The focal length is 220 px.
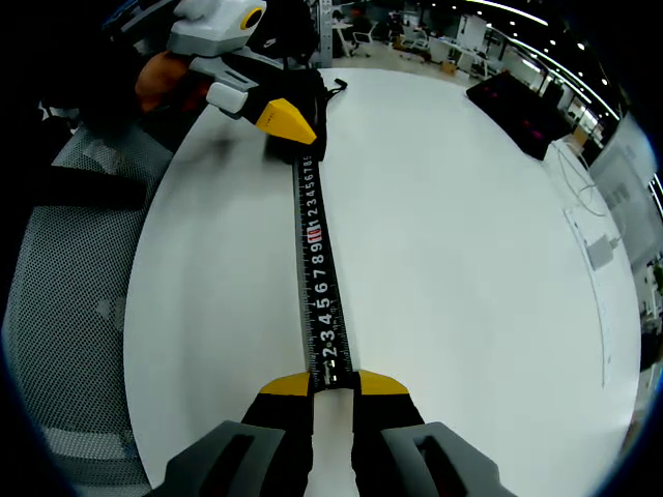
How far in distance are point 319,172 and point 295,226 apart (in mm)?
64

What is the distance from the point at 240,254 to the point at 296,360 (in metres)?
0.09

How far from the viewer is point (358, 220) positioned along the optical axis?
0.17 metres

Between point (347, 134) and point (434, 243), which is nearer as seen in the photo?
point (434, 243)

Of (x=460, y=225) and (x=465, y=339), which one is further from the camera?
(x=460, y=225)

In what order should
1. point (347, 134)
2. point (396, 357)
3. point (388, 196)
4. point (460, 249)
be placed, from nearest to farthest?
point (396, 357)
point (460, 249)
point (388, 196)
point (347, 134)

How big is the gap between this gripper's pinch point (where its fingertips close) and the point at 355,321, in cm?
3.0

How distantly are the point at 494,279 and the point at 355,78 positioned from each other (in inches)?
15.86

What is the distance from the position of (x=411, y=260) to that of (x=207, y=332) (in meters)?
0.16

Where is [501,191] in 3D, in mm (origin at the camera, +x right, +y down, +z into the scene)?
(194, -84, 186)

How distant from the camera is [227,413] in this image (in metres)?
0.11

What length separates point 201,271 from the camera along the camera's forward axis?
0.509ft

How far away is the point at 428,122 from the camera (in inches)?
9.06

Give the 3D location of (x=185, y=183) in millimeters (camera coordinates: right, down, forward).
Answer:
(-169, -93, 200)

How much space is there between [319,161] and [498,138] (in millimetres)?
304

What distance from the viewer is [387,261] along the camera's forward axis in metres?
0.15

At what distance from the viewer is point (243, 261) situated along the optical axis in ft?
0.52

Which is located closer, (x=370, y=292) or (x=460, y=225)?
(x=370, y=292)

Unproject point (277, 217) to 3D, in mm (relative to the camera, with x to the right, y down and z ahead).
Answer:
(-45, -38, 173)

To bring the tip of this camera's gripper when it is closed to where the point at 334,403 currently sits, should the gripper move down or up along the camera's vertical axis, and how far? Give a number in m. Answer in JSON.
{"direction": "down", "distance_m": 0.025}

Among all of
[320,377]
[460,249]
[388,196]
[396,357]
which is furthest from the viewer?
[388,196]

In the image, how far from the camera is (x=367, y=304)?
0.467ft

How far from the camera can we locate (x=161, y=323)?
0.449 feet

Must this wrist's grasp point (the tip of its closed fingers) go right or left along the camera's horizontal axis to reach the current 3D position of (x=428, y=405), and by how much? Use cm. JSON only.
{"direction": "right", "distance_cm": 6.0}

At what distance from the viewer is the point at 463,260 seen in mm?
154

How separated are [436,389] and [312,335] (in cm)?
9.2

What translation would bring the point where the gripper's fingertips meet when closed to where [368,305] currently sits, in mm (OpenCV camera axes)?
(20, -34, 17)
